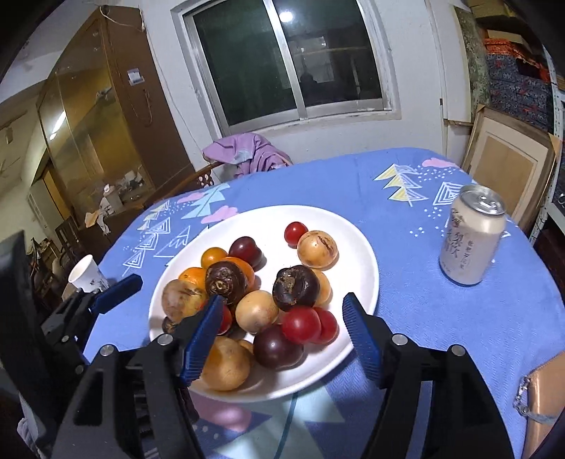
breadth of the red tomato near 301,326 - 29 mm
